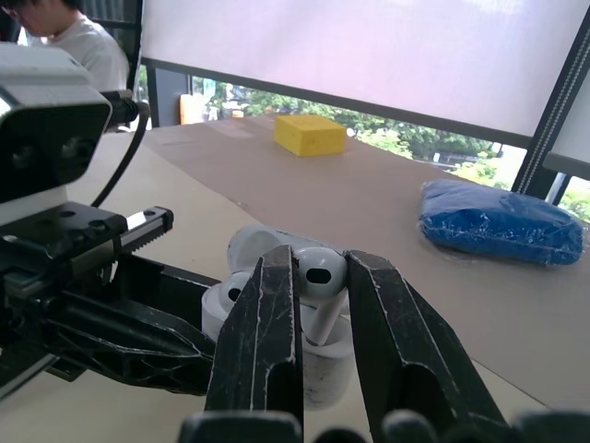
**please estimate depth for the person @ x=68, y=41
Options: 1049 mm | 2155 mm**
1049 mm

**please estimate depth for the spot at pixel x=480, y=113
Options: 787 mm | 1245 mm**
787 mm

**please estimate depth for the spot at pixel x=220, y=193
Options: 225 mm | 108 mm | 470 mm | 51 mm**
470 mm

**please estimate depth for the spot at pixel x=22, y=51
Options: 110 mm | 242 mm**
110 mm

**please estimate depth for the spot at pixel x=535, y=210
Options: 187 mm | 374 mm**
374 mm

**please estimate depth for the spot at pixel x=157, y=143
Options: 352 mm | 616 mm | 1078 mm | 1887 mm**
616 mm

